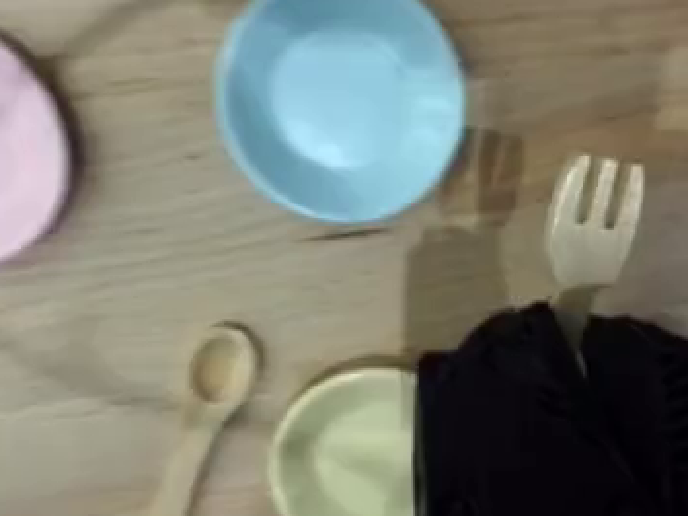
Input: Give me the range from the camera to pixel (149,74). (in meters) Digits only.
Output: 0.241
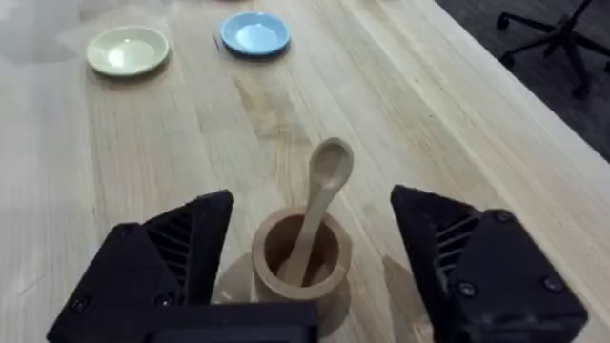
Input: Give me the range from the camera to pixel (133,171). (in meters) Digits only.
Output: 0.288
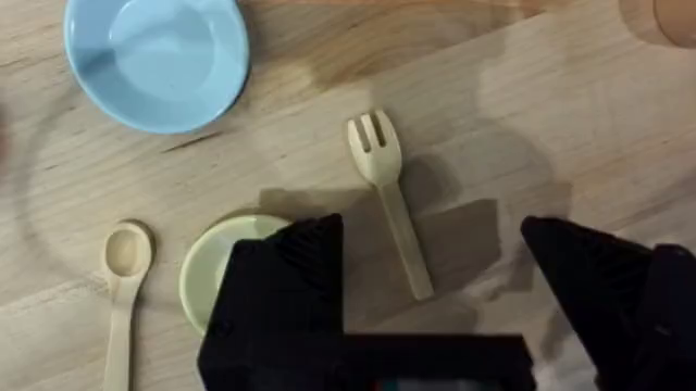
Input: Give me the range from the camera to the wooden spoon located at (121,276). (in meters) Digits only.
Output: 0.209
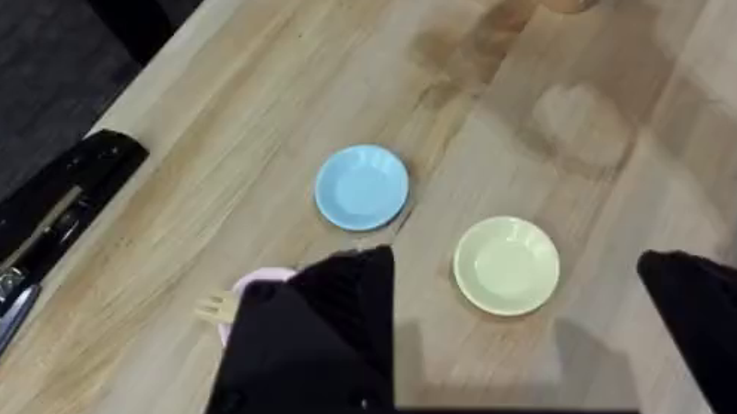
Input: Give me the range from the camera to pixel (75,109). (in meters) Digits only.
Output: 1.704
